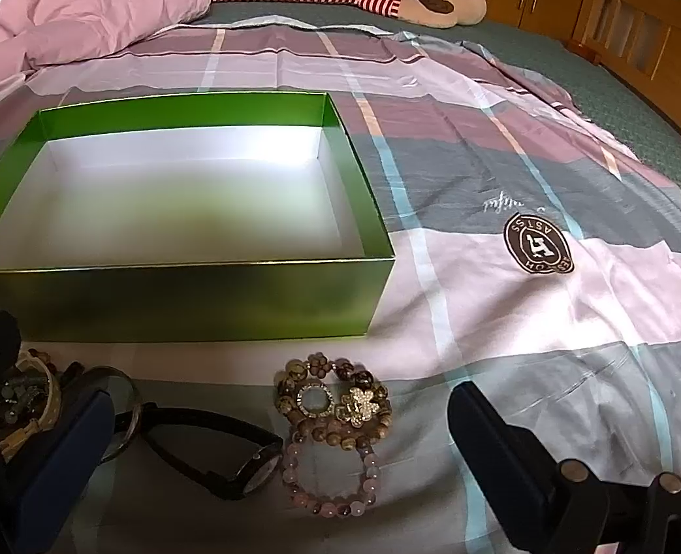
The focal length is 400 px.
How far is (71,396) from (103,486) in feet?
0.191

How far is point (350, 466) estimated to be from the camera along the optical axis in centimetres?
20.1

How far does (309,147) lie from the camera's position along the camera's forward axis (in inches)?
14.40

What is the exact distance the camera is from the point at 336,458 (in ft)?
0.665

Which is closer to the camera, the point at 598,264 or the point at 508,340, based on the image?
the point at 508,340

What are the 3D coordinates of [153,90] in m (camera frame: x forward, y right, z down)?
(0.447, -0.240, -0.249)

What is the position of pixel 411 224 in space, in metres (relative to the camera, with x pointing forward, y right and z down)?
(0.337, 0.060, -0.044)

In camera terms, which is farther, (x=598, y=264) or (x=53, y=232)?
(x=598, y=264)

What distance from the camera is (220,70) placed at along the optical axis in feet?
1.665

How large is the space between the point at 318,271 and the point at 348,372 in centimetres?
7.2

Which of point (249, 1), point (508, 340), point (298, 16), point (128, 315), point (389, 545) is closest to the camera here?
point (389, 545)

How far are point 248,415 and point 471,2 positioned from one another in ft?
3.896

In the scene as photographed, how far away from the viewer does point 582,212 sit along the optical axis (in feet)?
1.325

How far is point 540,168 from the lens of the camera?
0.452 m

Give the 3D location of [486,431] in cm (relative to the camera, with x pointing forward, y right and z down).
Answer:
(9.3, 3.8, 3.9)

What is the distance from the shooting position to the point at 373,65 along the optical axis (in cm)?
59.1

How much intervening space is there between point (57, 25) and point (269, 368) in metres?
0.642

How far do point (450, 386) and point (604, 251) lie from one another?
0.873 feet

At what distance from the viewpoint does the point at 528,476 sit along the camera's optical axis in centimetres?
7.3

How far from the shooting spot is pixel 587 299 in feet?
1.029

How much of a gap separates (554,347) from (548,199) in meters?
0.205

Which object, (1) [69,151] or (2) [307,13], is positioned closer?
(1) [69,151]

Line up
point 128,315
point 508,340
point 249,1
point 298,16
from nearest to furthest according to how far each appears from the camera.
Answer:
point 128,315
point 508,340
point 298,16
point 249,1
